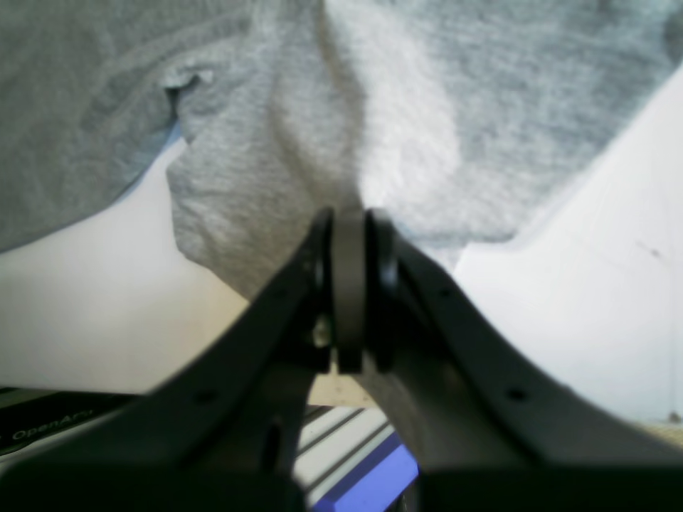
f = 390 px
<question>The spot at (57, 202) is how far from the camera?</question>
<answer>It's 295 mm away.</answer>
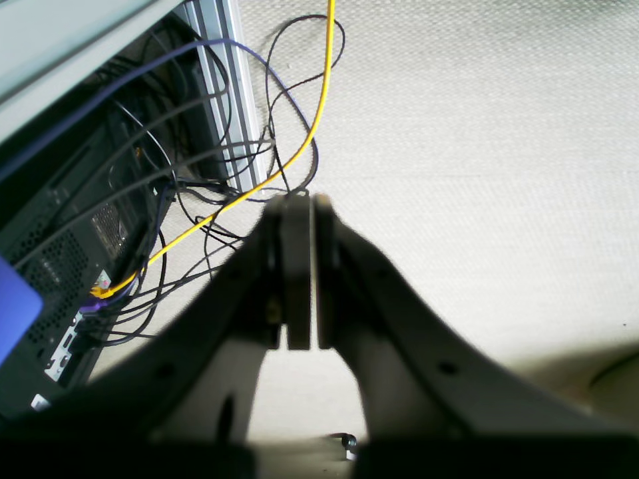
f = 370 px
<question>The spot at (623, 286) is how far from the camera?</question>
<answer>It's 922 mm away.</answer>
